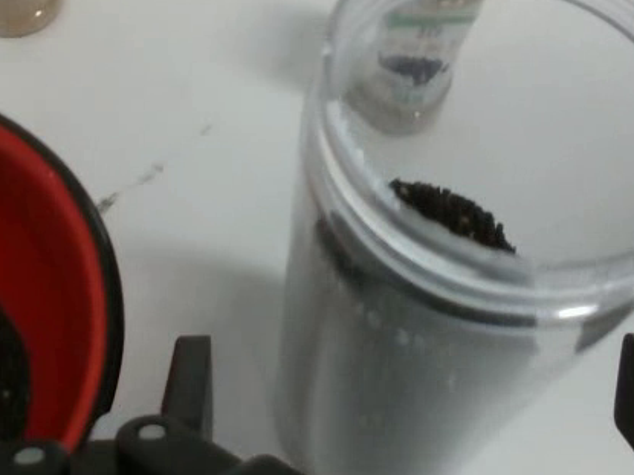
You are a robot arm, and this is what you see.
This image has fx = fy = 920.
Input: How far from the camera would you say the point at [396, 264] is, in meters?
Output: Depth: 0.134 m.
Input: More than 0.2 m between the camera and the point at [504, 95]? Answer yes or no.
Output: Yes
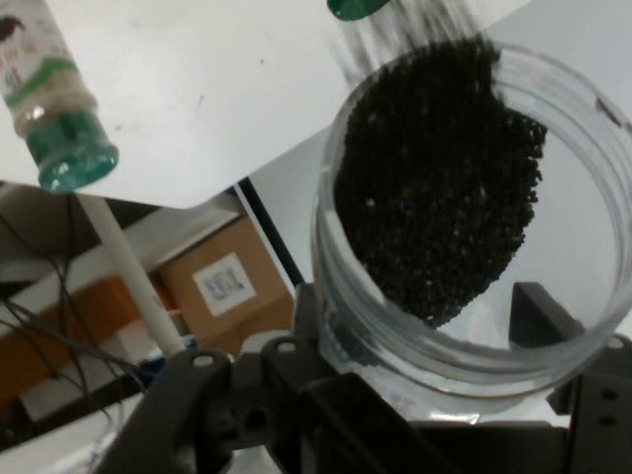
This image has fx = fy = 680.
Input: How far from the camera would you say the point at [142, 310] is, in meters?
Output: Depth: 1.213 m.
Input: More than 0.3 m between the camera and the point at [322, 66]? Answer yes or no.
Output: Yes
